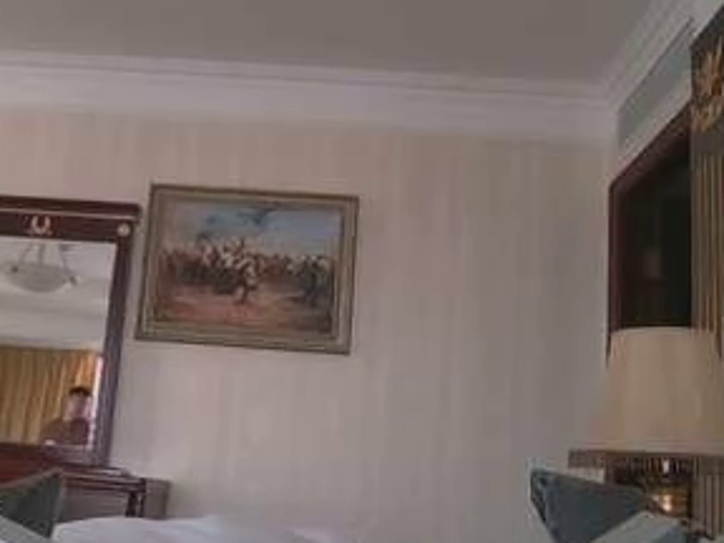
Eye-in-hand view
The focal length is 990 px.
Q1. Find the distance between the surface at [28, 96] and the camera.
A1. Roughly 3780 millimeters.

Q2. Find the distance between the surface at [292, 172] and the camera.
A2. Roughly 3766 millimeters.

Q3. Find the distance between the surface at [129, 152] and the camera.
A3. Roughly 3756 millimeters.

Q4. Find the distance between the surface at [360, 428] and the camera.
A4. Roughly 3570 millimeters.

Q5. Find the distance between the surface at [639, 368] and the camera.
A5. Roughly 2333 millimeters.

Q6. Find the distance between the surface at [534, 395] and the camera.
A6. Roughly 3621 millimeters.

